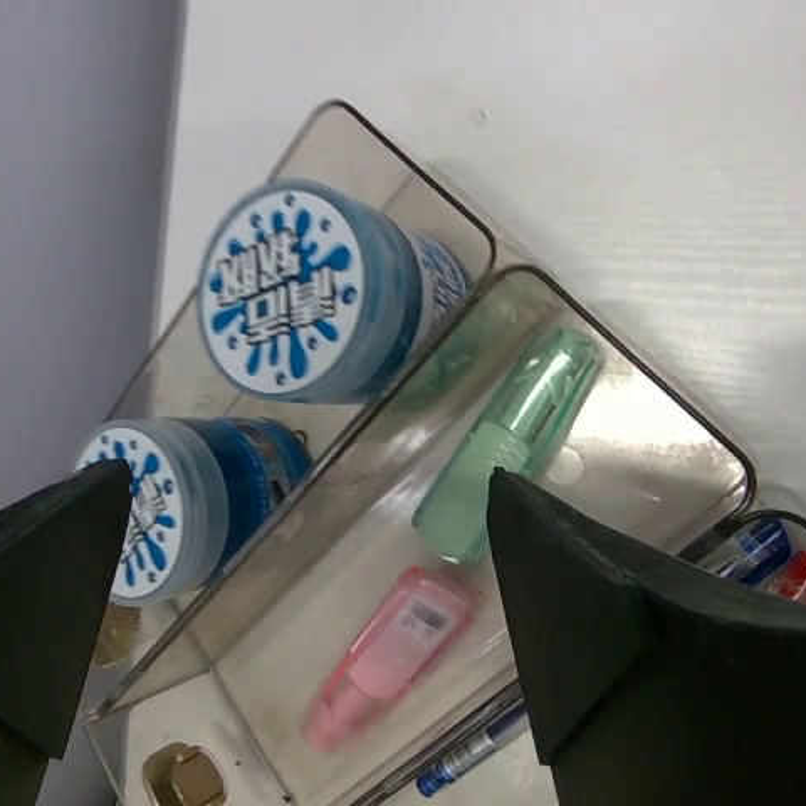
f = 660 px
does the tool need to go right to center on the blue pen at (486, 743) -> Yes
What's the depth to the blue pen at (486, 743)? I need it in centimetres. -> 22.1
